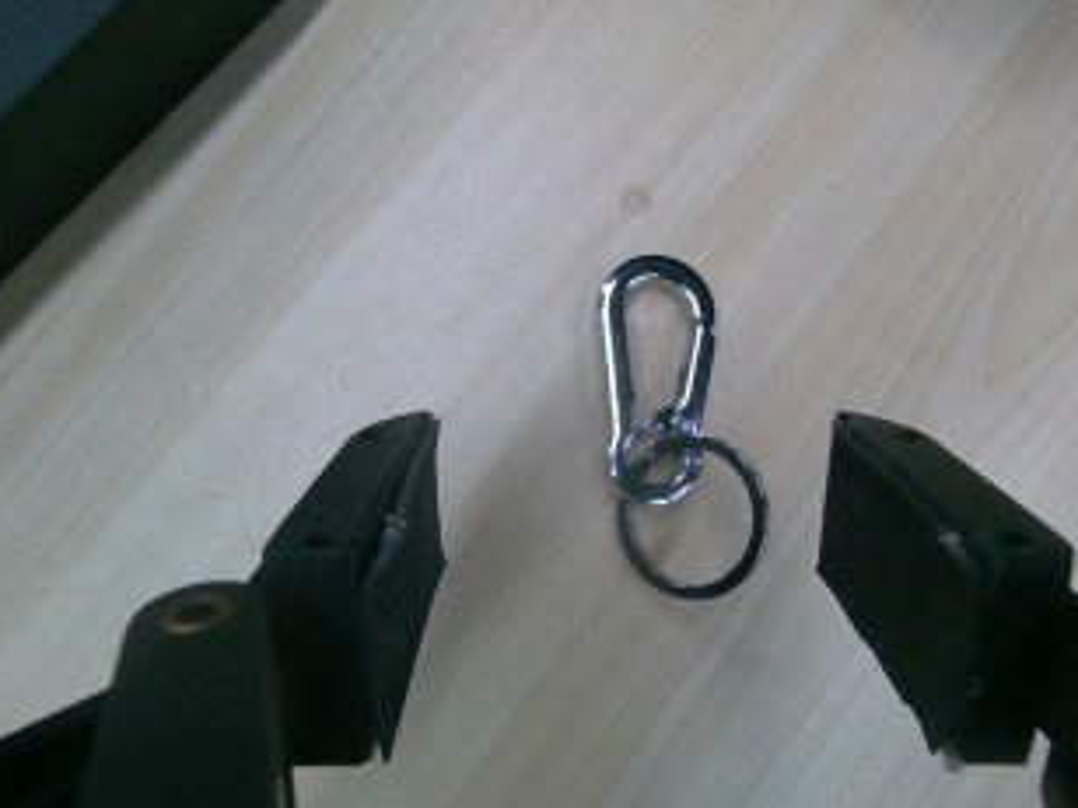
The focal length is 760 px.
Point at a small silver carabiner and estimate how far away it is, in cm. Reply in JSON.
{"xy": [677, 421], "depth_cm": 14.9}
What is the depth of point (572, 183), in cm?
15.4
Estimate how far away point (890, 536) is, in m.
0.085
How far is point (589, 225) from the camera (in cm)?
15.4
